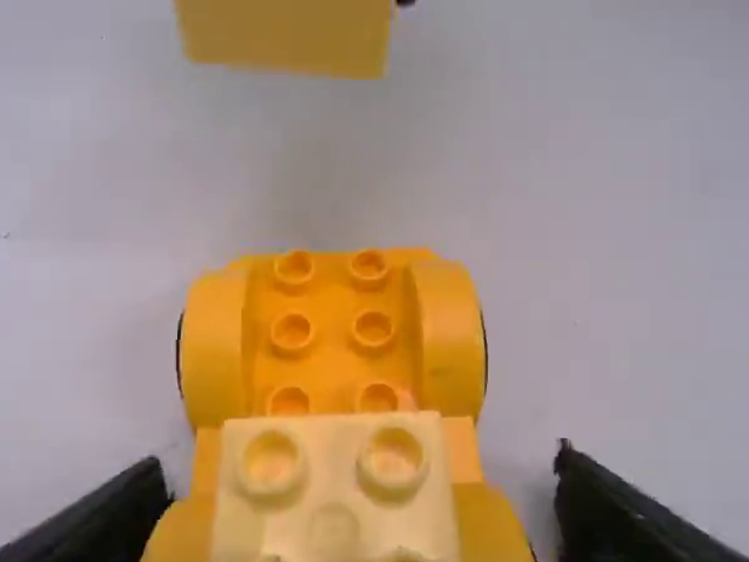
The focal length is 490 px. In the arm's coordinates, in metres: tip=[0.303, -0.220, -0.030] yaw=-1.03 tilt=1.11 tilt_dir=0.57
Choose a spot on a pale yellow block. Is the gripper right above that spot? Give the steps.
Pale yellow block: pixel (333, 500)
Where the gripper would land: (362, 481)
Gap right in the picture ≈ -0.001 m
Gap up in the picture ≈ -0.012 m
Picture right, in the arm's axes = (cos(yaw), sin(yaw)) = (cos(-1.03), sin(-1.03)) = (0.515, -0.857)
Picture up, in the arm's axes = (-sin(yaw), cos(yaw)) = (0.857, 0.515)
Move = gap right × picture right + gap up × picture up = -0.001 × (0.515, -0.857) + (-0.012) × (0.857, 0.515) = (-0.011, -0.005) m
New position = tip + move = (0.303, -0.220) + (-0.011, -0.005) = (0.292, -0.225) m
Length of the move = √((-0.011)² + (-0.005)²) = 0.012 m
Lined up (within 0.02 m)? 0.012 < 0.02, so yes
